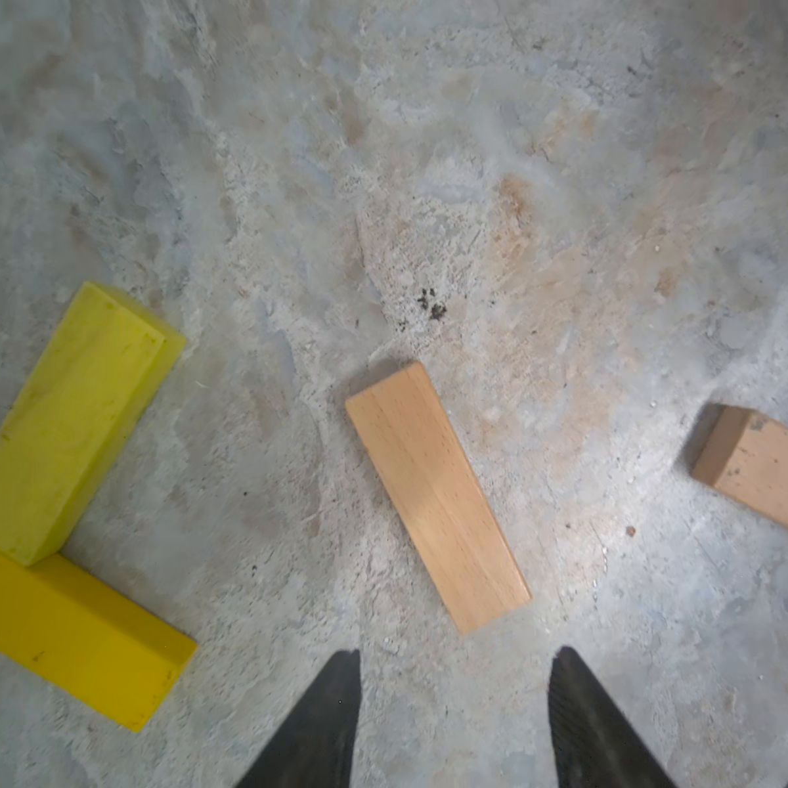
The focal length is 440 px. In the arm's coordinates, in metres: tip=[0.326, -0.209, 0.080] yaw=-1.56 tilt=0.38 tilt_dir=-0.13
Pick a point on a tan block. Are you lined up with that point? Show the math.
Tan block: pixel (437, 498)
Where the gripper would land: (448, 557)
Offset right in the picture: about -0.004 m
Offset up in the picture: about 0.019 m
Picture right, in the arm's axes = (cos(yaw), sin(yaw)) = (cos(-1.56), sin(-1.56)) = (0.011, -1.000)
Picture up, in the arm's axes = (-sin(yaw), cos(yaw)) = (1.000, 0.011)
Move = offset right * picture right + offset up * picture up = -0.004 * (0.011, -1.000) + 0.019 * (1.000, 0.011) = (0.019, 0.004) m
Target = tip + move = (0.326, -0.209) + (0.019, 0.004) = (0.345, -0.205) m
Distance to move = sqrt(0.019^2 + 0.004^2) = 0.019 m
Lined up (within 0.02 m)? 0.019 < 0.02, so yes
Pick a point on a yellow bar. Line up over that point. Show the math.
Yellow bar: pixel (62, 422)
Where the gripper would land: (448, 557)
Offset right in the picture: about -0.121 m
Offset up in the picture: about 0.044 m
Picture right, in the arm's axes = (cos(yaw), sin(yaw)) = (cos(-1.56), sin(-1.56)) = (0.011, -1.000)
Picture up, in the arm's axes = (-sin(yaw), cos(yaw)) = (1.000, 0.011)
Move = offset right * picture right + offset up * picture up = -0.121 * (0.011, -1.000) + 0.044 * (1.000, 0.011) = (0.043, 0.121) m
Target = tip + move = (0.326, -0.209) + (0.043, 0.121) = (0.369, -0.088) m
Distance to move = sqrt(0.043^2 + 0.121^2) = 0.128 m
Lined up to begin with (within 0.02 m)? 0.128 >= 0.02, so no
